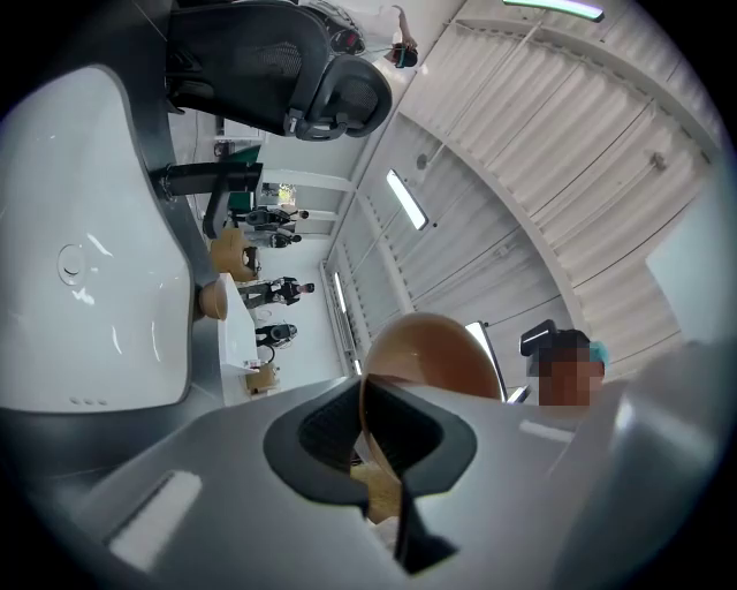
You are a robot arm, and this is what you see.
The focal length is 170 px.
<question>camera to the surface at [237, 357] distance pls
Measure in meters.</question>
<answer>1.10 meters.</answer>
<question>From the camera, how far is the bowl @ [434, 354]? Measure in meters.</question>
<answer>0.13 meters.</answer>
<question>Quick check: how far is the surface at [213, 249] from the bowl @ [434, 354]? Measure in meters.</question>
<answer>2.75 meters.</answer>
